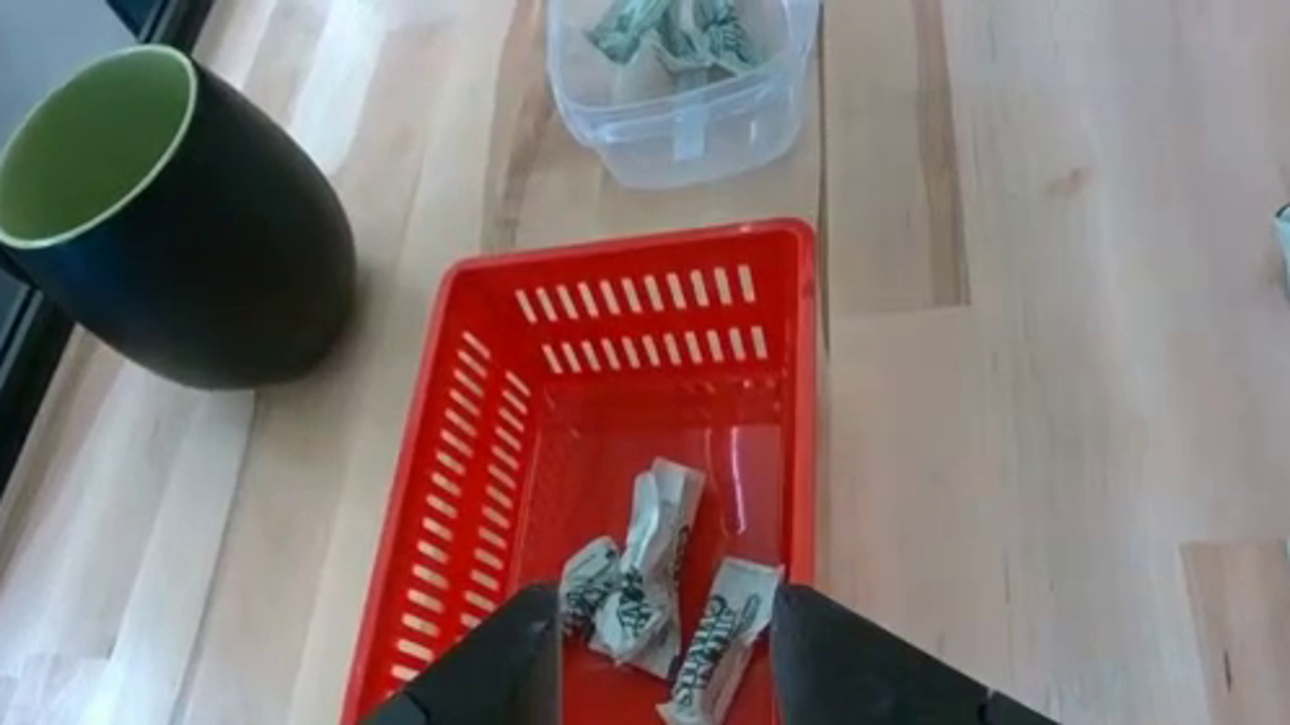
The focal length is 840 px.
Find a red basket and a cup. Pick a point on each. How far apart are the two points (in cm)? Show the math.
Red basket: pixel (617, 350), depth ≈ 27.5 cm
Cup: pixel (167, 221), depth ≈ 25.9 cm
Difference across the image ≈ 14.6 cm
Depth difference = 27.5 − 25.9 = 1.6 cm
Total distance = √(difference across the image² + depth difference²) = √(14.6² + 1.6²) = 14.7 cm
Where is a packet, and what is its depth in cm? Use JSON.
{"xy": [749, 581], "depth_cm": 23.3}
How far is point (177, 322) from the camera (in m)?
0.28
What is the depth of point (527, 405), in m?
0.29
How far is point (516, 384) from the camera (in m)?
0.28
